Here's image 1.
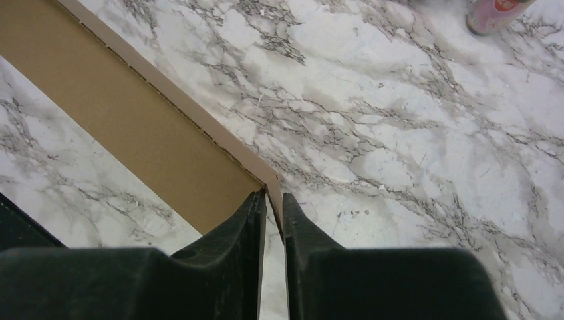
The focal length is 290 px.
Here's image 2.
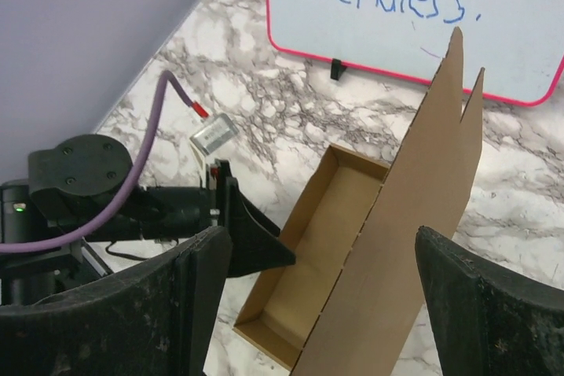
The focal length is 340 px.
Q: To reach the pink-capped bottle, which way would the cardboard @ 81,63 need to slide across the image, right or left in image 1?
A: right
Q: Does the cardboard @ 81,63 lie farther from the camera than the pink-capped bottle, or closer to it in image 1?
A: closer
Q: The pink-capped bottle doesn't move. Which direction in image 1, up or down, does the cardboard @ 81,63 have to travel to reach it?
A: up
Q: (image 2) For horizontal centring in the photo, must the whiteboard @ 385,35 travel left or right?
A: left
